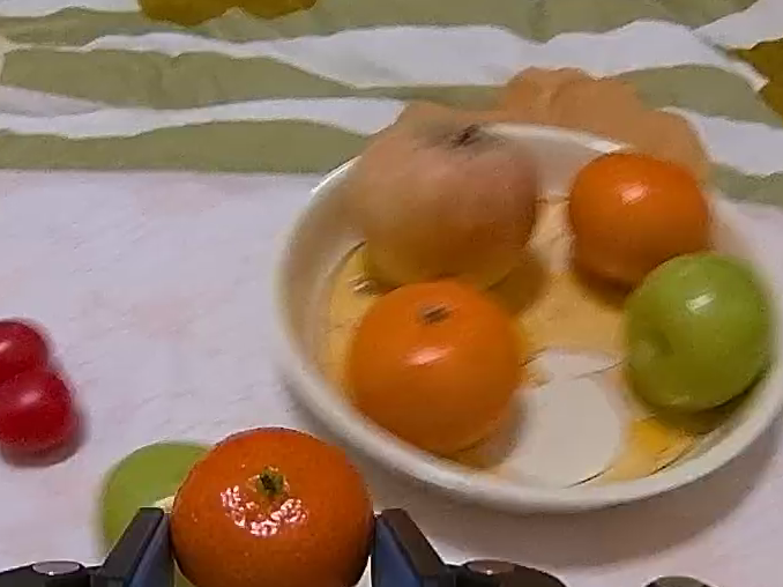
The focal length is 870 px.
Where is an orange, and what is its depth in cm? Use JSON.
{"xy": [268, 519], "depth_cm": 12.9}
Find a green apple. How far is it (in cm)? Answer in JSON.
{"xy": [699, 320], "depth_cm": 25.4}
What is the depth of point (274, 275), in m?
0.31
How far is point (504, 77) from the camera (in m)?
0.78
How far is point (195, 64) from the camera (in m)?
0.84
